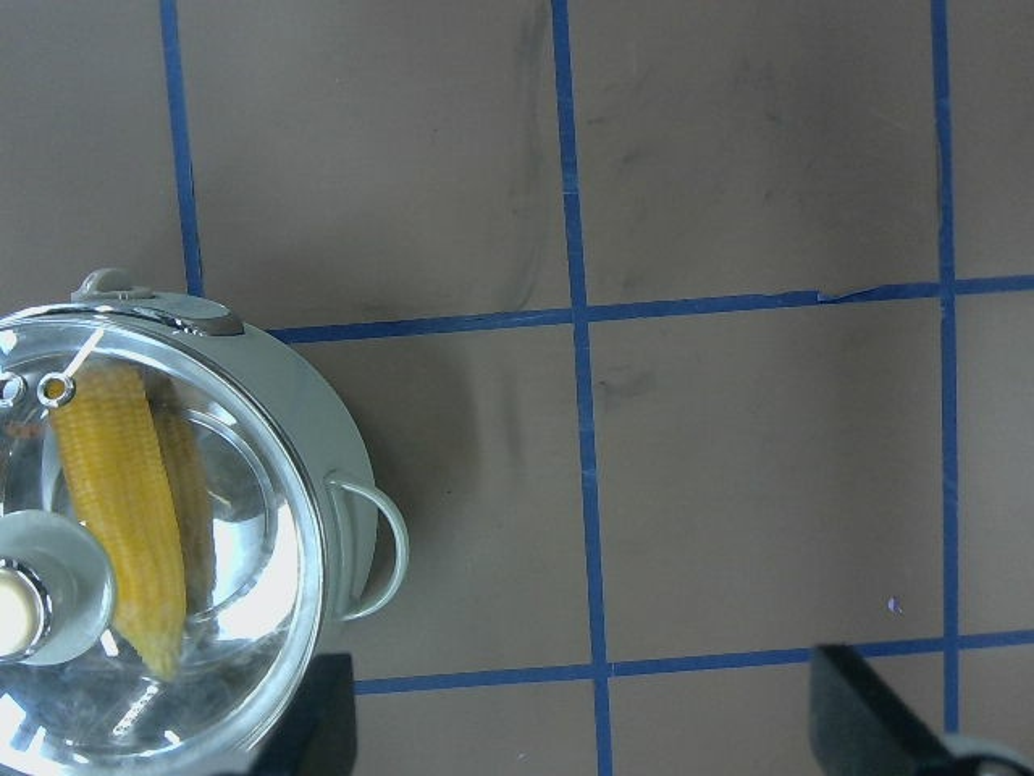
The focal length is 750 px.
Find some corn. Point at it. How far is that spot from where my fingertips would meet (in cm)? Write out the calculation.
Where the fingertips would meet: pixel (577, 664), depth ≈ 16.0 cm
Corn: pixel (117, 477), depth ≈ 38.9 cm
Ahead = object depth - fingertip depth = 38.9 - 16.0 = 22.9 cm
Right of the fingertips ≈ -22.5 cm
Down from the fingertips ≈ -1.1 cm
Distance = √(ahead² + right² + down²) = √(22.9² + (-22.5)² + (-1.1)²) = 32.1 cm
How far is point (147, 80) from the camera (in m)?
0.46
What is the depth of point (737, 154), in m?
0.47
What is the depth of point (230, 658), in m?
0.40
